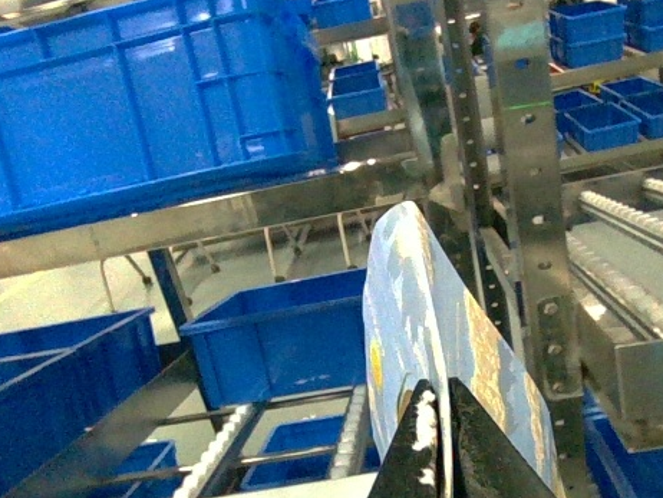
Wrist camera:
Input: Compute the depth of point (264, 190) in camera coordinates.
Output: Estimated at 0.523 meters.
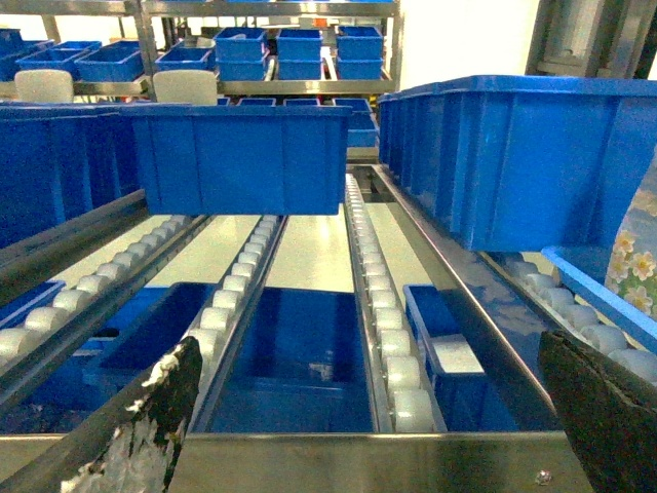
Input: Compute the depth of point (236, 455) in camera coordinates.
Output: Estimated at 0.187 meters.
